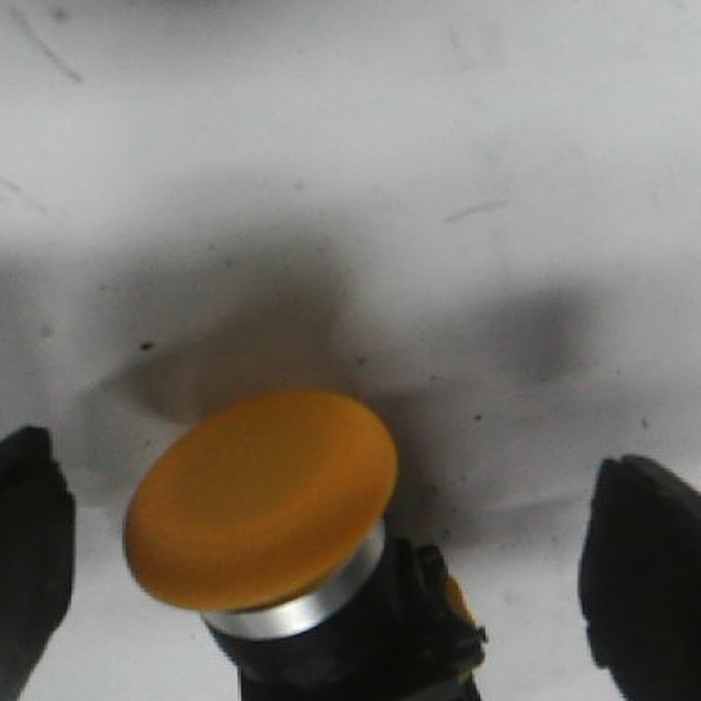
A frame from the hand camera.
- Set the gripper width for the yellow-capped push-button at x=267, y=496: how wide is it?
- 0.038 meters
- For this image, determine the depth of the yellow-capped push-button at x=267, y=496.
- 0.107 meters
